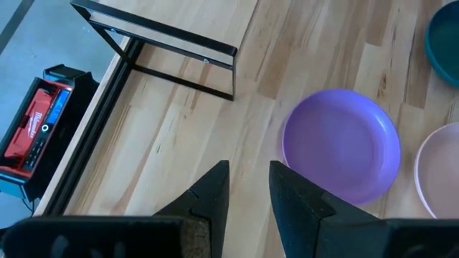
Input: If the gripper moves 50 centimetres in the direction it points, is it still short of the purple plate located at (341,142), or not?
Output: no
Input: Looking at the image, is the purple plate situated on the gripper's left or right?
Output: right
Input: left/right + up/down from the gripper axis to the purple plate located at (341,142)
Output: right 18.5 centimetres / down 10.4 centimetres
